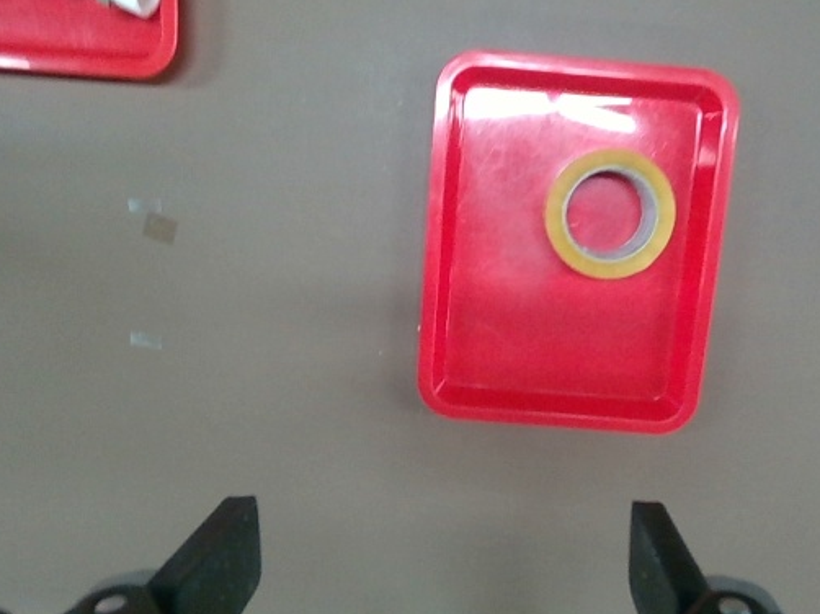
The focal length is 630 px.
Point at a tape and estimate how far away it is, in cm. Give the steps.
Location: (616, 263)
Edge pixels: (546, 213), (675, 213)
Span in pixels = 675 - 546 = 129 px
Physical span ≈ 11.1 cm
Distance from the camera = focal length * physical span / span in pixels = 630 * 11.1 / 129 = 54.2 cm
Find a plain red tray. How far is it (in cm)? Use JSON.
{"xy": [28, 23], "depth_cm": 55.9}
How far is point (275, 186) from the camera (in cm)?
59.0
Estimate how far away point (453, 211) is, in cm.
58.7
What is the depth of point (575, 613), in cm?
66.7
